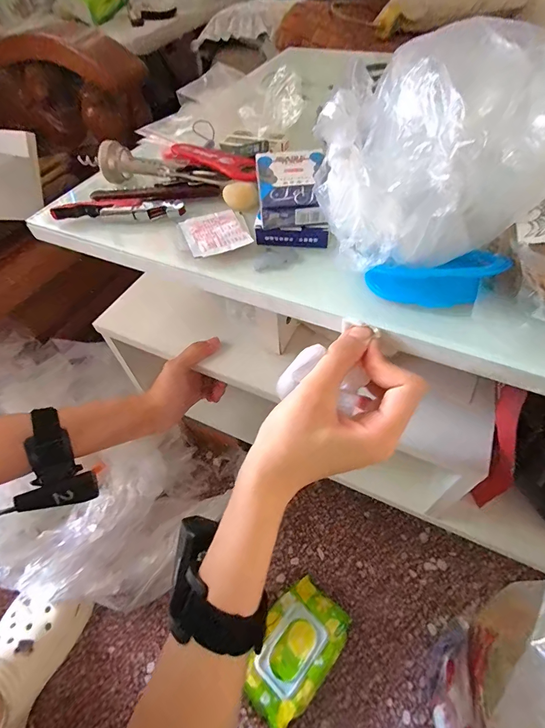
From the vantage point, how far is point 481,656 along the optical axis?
12.20 inches

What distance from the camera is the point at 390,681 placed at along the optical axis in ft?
1.680

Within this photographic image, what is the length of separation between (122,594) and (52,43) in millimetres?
921

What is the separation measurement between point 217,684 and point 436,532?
0.506m

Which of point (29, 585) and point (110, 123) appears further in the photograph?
point (110, 123)

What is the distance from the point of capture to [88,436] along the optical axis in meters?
0.368

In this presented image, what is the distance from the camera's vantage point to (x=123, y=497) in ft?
1.795

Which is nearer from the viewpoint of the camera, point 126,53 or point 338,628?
point 338,628

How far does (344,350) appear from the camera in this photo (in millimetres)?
227

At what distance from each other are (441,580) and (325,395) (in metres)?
0.537

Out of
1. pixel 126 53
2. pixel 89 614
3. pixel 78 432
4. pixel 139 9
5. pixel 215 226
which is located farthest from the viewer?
pixel 139 9

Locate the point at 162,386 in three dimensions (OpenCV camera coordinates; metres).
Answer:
(-0.121, 0.025, 0.400)

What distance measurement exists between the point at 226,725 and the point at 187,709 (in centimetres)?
2.6

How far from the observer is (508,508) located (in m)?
0.414

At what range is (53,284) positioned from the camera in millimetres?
655

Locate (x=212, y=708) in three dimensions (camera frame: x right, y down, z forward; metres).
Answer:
(-0.037, 0.212, 0.223)

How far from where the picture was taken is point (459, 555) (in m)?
0.597

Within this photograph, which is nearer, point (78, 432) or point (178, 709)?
point (178, 709)

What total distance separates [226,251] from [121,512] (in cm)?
44.1

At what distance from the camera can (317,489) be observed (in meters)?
0.664

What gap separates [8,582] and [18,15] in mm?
1445

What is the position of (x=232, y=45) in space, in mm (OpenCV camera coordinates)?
(-108, -861, 977)

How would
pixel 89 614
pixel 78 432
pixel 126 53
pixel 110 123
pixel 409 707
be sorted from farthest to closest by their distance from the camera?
pixel 110 123
pixel 126 53
pixel 89 614
pixel 409 707
pixel 78 432
